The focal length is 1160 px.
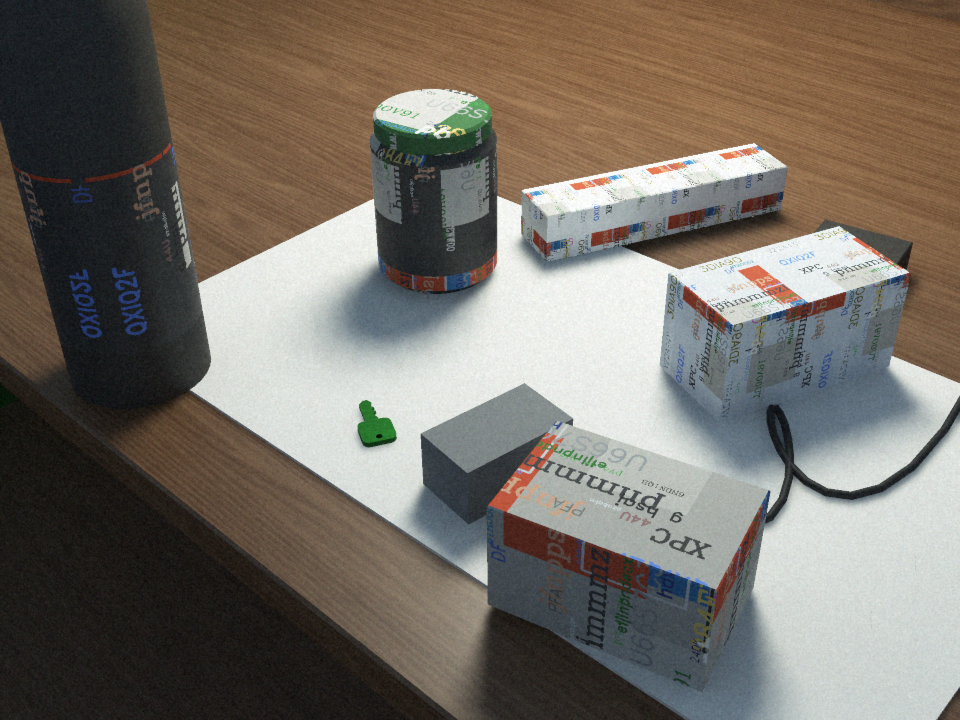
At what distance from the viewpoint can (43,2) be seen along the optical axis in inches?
22.43

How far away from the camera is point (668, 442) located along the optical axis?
674mm

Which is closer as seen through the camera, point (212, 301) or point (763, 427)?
point (763, 427)

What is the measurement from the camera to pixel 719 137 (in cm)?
101.9

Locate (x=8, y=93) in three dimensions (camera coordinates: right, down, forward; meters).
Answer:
(-0.243, -0.137, 0.596)

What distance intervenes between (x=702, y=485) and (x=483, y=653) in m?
0.131

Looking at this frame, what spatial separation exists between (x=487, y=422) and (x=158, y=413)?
8.39 inches

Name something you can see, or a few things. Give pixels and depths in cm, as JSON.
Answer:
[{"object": "key", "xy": [374, 427], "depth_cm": 68.3}]

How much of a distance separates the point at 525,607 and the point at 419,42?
0.809m

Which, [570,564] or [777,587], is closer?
[570,564]

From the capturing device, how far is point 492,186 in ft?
2.571

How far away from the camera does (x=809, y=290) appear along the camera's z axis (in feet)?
2.219

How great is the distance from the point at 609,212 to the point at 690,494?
1.133 feet

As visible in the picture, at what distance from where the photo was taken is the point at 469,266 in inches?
31.40

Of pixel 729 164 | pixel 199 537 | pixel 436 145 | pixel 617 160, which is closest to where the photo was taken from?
pixel 199 537

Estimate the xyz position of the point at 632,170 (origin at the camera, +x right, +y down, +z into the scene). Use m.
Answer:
(0.116, -0.144, 0.878)

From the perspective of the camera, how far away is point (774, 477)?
0.647 metres

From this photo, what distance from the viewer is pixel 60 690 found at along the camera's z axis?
1.622 meters
